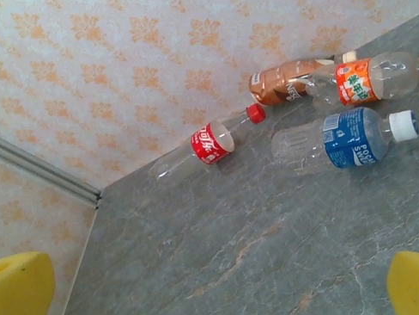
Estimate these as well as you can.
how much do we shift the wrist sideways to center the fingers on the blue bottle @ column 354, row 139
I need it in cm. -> right: 14.2
